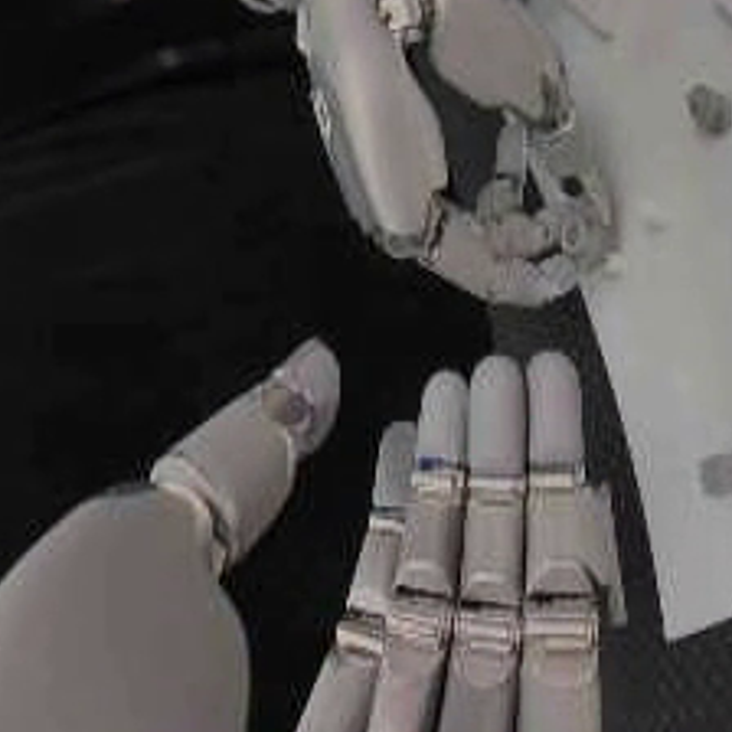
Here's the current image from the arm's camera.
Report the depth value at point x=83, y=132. 118.7 centimetres
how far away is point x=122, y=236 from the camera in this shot 93.6 centimetres
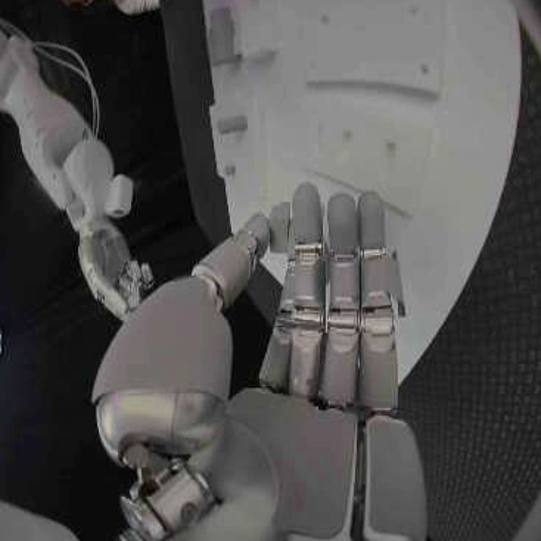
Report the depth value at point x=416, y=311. 14.2 centimetres
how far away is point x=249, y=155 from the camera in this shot 24.8 centimetres
